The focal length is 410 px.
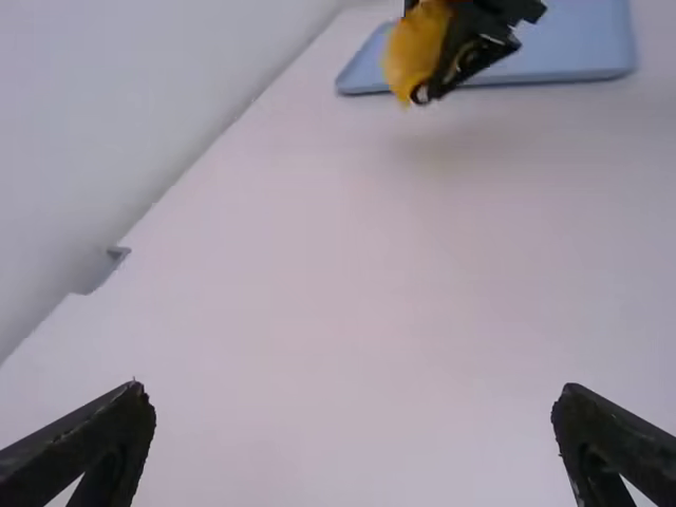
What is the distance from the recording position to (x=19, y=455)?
0.202 feet

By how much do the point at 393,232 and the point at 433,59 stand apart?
148 mm

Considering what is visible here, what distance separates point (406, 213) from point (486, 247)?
0.083 meters

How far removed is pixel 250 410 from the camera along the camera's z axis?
27.9 cm

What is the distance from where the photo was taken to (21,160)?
15.42 inches

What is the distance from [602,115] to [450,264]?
25.1cm

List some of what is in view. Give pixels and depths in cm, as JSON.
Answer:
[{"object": "yellow block", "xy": [413, 54], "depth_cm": 34.7}]

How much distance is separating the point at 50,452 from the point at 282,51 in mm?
812

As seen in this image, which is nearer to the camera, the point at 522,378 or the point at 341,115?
the point at 522,378

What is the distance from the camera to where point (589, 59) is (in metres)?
0.491

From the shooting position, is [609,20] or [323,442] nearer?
[323,442]

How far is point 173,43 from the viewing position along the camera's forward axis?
53.8 centimetres

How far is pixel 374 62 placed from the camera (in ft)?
2.119

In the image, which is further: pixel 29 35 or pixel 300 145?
pixel 300 145

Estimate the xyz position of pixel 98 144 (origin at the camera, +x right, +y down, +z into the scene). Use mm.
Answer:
(-279, -128, 459)

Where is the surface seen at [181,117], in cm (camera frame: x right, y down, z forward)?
(-22.7, -19.1, 56.1)

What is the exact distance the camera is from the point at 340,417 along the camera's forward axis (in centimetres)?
26.0

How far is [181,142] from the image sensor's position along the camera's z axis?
56.5 cm
